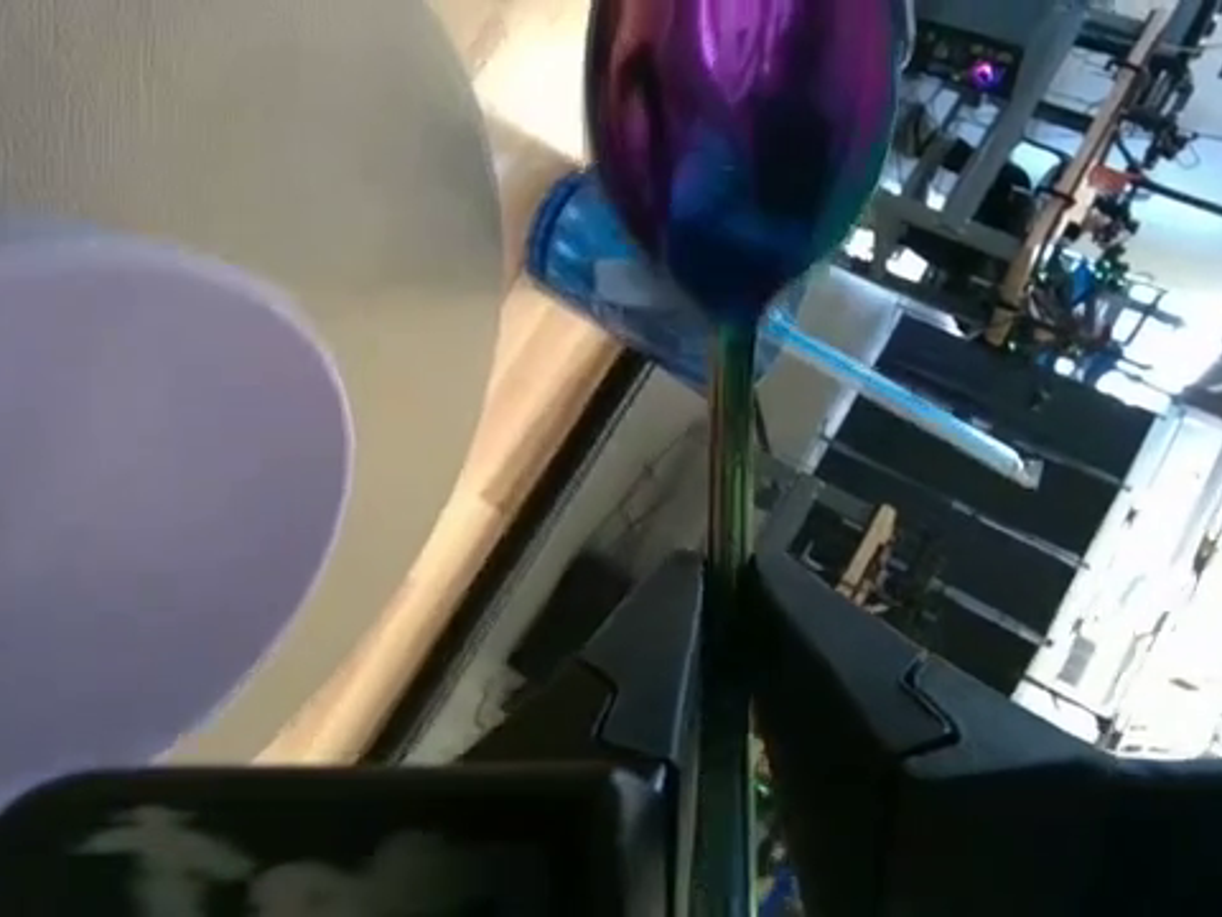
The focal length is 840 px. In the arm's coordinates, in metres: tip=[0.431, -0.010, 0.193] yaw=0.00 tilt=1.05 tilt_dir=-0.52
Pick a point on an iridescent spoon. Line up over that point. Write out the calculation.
Iridescent spoon: pixel (737, 85)
Going straight down, the gripper lands at: (140, 270)
Offset right in the picture ≈ 0.028 m
Offset up in the picture ≈ 0.052 m
Picture right, in the arm's axes = (cos(yaw), sin(yaw)) = (cos(0.00), sin(0.00)) = (1.000, 0.000)
Picture up, in the arm's axes = (-sin(yaw), cos(yaw)) = (0.000, 1.000)
Move = offset right · picture right + offset up · picture up = 0.028 · (1.000, 0.000) + 0.052 · (0.000, 1.000) = (0.028, 0.052) m
Target = tip + move = (0.431, -0.010) + (0.028, 0.052) = (0.459, 0.042) m
Length of the move = √(0.028² + 0.052²) = 0.059 m
Lined up before moving (within 0.02 m)? 0.059 ≥ 0.02, so no
